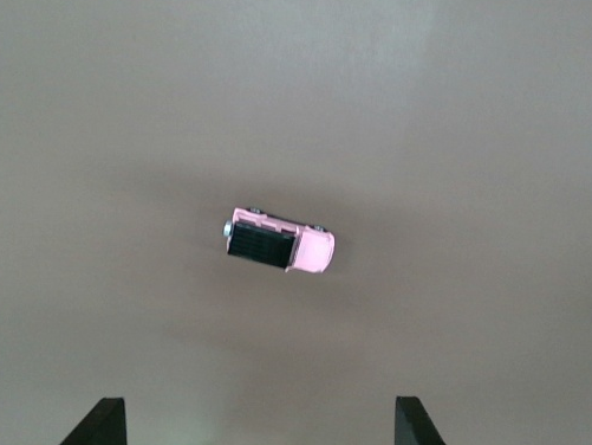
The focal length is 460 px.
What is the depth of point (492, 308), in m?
0.591
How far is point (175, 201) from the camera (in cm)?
56.4
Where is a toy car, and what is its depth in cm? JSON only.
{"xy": [259, 237], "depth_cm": 51.8}
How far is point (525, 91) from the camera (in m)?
0.512
